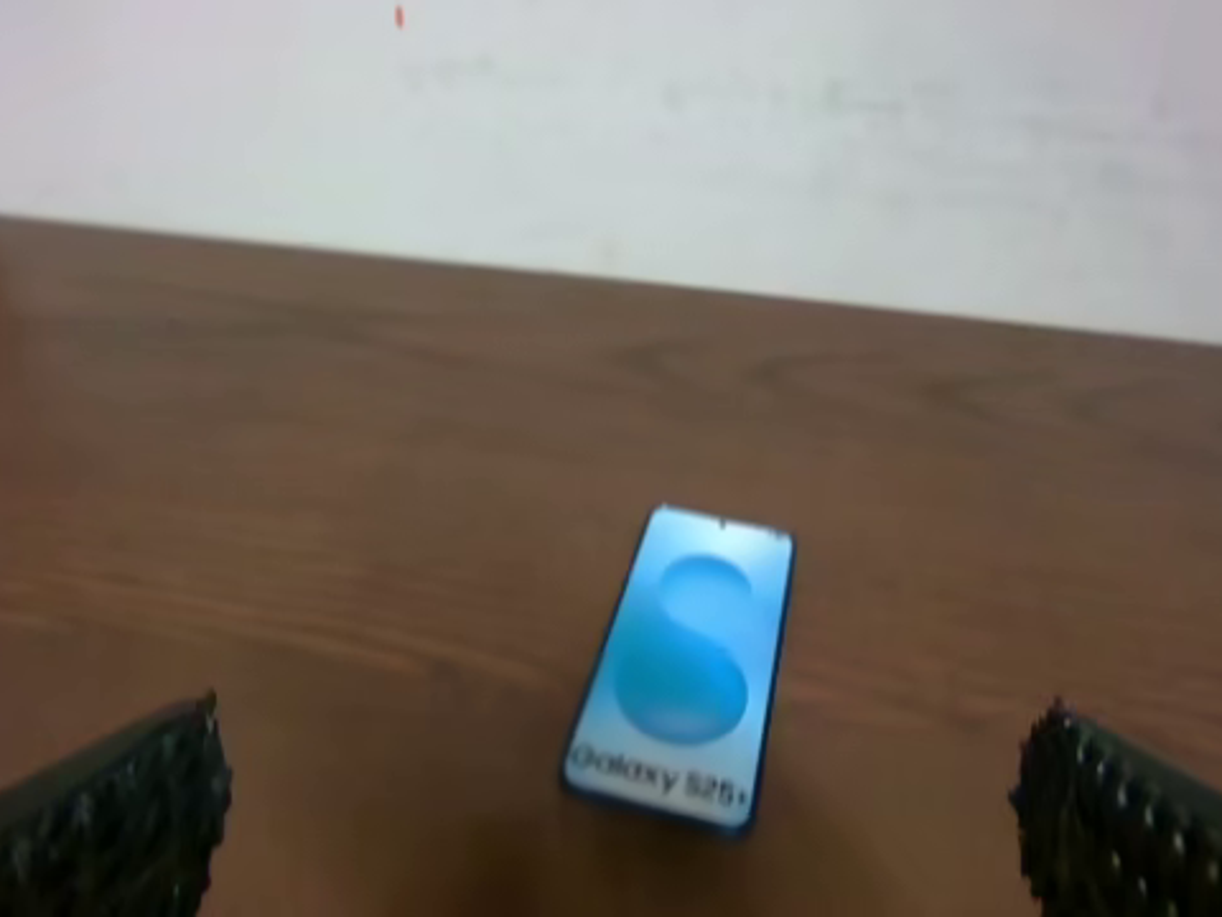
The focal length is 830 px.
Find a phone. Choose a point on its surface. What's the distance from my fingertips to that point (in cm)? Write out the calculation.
Where the fingertips would meet: pixel (627, 752), depth ≈ 9.5 cm
Phone: pixel (670, 729), depth ≈ 32.9 cm
Forward = object depth − fingertip depth = 32.9 − 9.5 = 23.4 cm
Right of the fingertips ≈ 1.5 cm
Down from the fingertips ≈ 7.4 cm
Straight-line distance = √(forward² + right² + down²) = √(23.4² + 1.5² + 7.4²) = 24.6 cm
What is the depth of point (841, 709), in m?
0.351
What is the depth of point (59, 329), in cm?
51.9
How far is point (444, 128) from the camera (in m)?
0.549
